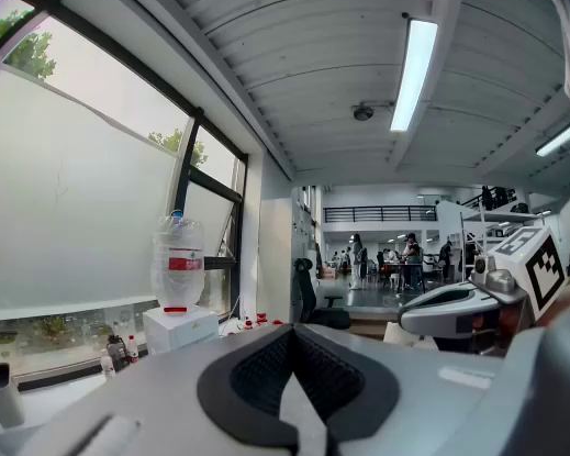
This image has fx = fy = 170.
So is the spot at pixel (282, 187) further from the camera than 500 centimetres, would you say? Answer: nope
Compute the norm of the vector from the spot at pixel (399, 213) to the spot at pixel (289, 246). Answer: Around 565.1 centimetres.
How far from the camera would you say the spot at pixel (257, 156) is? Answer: 219.9 centimetres.
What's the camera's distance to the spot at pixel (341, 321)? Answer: Depth: 157.0 centimetres.
